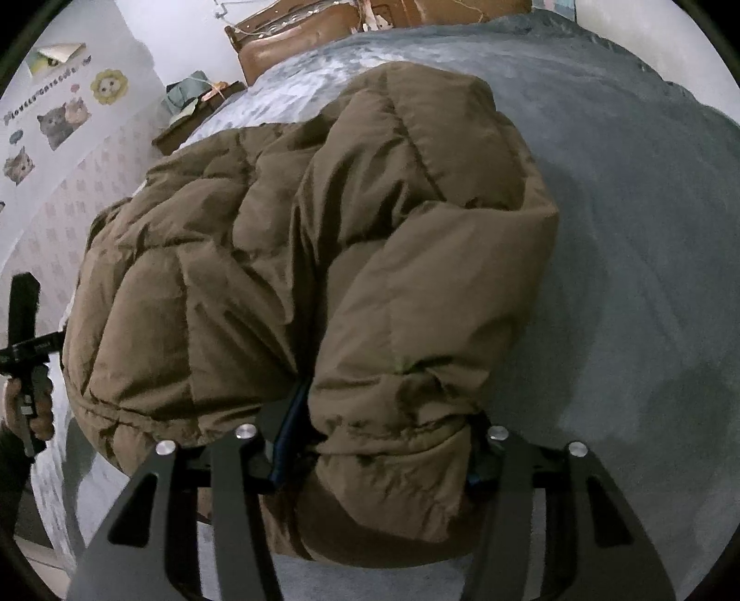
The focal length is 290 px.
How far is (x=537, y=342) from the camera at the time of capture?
111mm

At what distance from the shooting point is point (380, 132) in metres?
0.114

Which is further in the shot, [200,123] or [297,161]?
[200,123]

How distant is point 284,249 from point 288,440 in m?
0.085

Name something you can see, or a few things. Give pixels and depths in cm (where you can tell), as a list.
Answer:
- brown wooden headboard (323, 33)
- bed cover (624, 277)
- jacket (301, 277): 12.2 cm

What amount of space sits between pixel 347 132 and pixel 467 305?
4.01 inches

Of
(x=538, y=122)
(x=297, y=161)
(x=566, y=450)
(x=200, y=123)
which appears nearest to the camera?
(x=566, y=450)

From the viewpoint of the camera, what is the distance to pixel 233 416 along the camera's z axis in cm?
10.8

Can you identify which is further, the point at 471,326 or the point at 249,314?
the point at 249,314

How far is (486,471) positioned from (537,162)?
0.715 ft

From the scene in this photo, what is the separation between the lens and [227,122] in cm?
69.6

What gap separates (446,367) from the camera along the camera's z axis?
0.082m

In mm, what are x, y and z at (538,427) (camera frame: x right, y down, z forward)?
(67, 50, 92)

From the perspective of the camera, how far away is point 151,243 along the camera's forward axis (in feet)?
0.444

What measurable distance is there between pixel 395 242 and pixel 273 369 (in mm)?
74

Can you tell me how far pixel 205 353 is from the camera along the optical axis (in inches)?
4.33

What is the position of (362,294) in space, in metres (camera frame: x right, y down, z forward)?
(-0.003, -0.003, 0.098)

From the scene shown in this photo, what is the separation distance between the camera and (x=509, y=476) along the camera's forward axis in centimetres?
5.8
